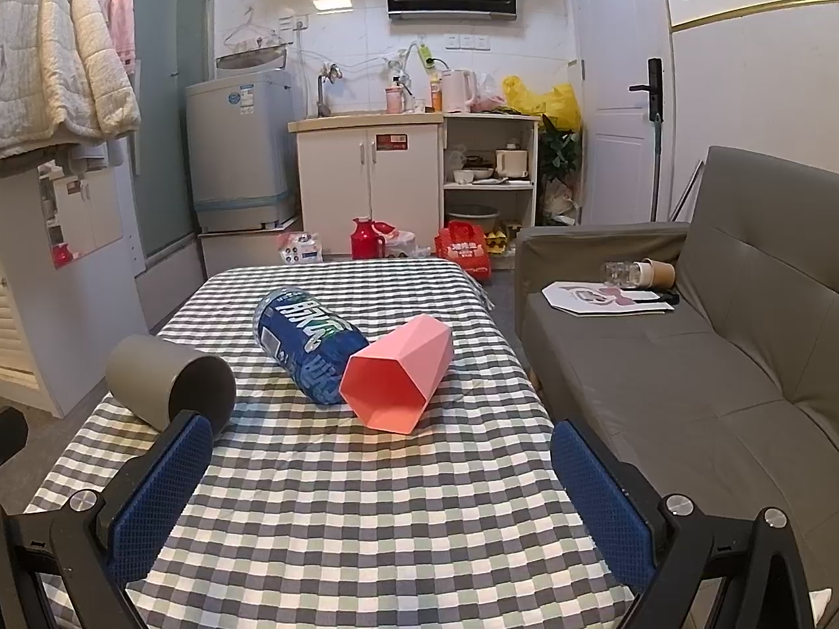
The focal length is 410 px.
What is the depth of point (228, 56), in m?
1.990
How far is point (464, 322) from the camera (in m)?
0.443
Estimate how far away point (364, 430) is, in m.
0.293
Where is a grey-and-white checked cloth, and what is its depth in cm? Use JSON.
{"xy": [335, 555], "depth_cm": 19.2}
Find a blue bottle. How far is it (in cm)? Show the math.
Pixel: (298, 332)
Opposite edges: (287, 371), (330, 311)
Apparent size = sqrt((330 - 287)^2 + (371 - 311)^2) = 74 px
Actual size ≈ 6.0 cm
Depth = focal length * actual size / apparent size = 410 * 6.0 / 74 = 33.2 cm
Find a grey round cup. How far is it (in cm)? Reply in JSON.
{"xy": [155, 377], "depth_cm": 25.1}
